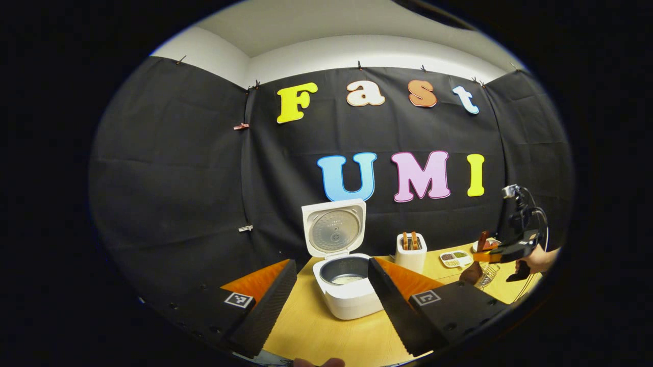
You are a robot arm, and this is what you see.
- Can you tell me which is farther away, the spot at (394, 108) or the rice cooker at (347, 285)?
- The spot at (394, 108).
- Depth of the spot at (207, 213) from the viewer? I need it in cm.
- Approximately 66.4 cm.
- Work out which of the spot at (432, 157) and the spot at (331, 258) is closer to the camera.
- The spot at (331, 258).
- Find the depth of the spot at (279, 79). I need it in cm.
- Approximately 96.2 cm.
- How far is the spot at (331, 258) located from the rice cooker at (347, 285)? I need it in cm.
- Approximately 22.6 cm.
